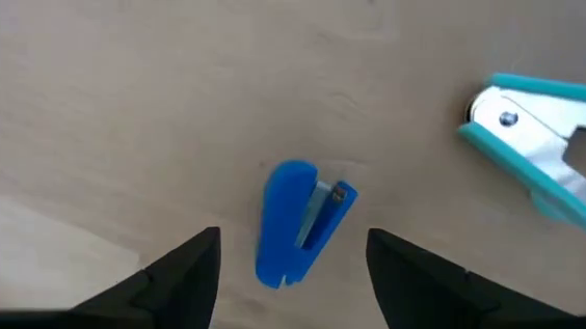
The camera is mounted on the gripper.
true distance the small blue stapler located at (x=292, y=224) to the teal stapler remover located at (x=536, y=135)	75 millimetres
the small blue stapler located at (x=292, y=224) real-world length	35 millimetres
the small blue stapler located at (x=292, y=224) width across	23 millimetres
